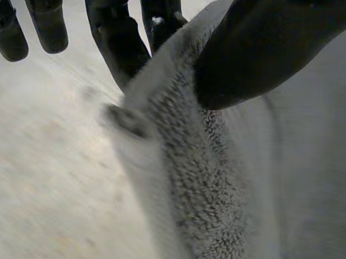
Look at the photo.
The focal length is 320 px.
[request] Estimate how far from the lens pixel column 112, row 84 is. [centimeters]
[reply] That's 83.3 centimetres.
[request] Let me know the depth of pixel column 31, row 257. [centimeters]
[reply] About 60.7 centimetres.
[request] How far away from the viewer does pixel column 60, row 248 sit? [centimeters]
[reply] About 60.9 centimetres.
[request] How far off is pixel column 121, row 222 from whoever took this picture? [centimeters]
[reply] Looks like 62.4 centimetres.
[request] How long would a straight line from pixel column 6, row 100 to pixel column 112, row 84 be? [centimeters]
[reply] My estimate is 30.0 centimetres.
